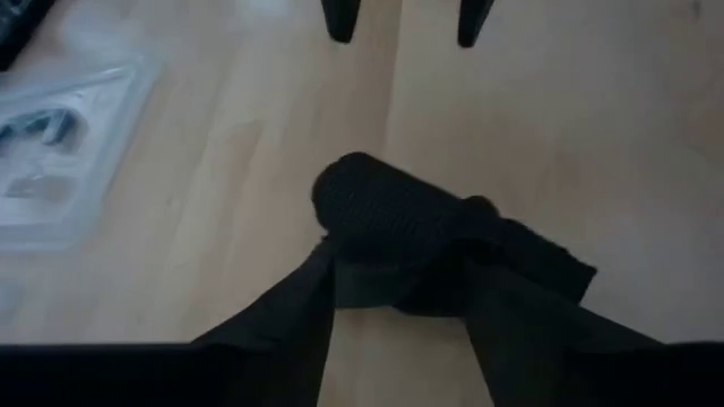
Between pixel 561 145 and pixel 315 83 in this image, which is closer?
pixel 561 145

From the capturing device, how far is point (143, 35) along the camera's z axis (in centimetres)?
35.5

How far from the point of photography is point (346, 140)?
21.7 cm

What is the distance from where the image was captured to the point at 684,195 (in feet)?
0.488

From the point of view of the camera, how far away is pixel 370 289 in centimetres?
13.0

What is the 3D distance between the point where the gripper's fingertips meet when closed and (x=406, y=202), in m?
0.025

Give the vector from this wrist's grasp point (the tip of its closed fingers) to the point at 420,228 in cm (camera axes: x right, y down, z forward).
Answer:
(0.8, -1.2, 0.9)

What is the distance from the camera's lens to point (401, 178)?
5.20 inches

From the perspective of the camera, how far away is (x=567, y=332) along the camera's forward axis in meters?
0.062

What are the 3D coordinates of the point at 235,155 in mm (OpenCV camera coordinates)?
(-85, -34, 242)

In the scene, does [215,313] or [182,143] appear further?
[182,143]

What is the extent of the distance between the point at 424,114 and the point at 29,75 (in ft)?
1.468

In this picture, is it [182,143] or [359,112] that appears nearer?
[359,112]

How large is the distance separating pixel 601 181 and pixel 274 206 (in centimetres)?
16.6

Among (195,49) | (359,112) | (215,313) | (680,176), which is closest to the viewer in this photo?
(680,176)

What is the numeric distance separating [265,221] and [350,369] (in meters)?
0.095

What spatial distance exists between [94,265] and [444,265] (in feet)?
0.782

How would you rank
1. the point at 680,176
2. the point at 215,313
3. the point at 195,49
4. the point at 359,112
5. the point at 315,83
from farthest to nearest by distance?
the point at 195,49
the point at 315,83
the point at 359,112
the point at 215,313
the point at 680,176

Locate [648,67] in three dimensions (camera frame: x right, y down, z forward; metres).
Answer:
(0.138, -0.068, 0.176)

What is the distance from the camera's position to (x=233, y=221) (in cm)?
21.8

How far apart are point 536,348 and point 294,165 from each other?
0.179 metres

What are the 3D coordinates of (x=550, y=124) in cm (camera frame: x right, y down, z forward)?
(9.2, -4.0, 18.0)

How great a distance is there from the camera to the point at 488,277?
0.284 feet

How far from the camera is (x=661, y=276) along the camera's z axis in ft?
0.459

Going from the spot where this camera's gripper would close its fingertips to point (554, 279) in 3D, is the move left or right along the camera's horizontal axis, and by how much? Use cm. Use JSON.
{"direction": "right", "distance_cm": 5.5}

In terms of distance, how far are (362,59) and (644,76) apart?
15.6 centimetres

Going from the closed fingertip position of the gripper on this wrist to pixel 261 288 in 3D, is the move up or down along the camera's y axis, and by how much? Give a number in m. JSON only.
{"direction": "down", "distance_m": 0.024}
